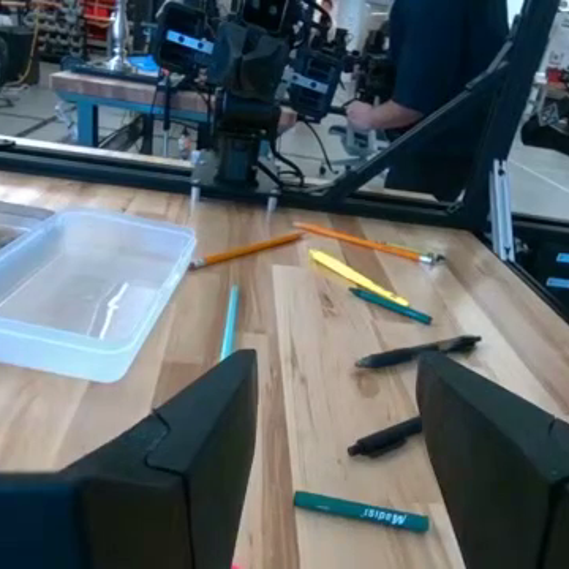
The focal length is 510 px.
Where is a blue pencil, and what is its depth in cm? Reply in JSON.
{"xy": [234, 291], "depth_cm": 49.0}
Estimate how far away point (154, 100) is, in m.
1.70
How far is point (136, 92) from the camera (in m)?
1.70
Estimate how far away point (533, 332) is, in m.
0.51
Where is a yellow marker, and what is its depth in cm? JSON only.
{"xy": [318, 255], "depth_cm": 59.9}
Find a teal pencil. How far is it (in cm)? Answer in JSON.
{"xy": [307, 500], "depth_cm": 27.8}
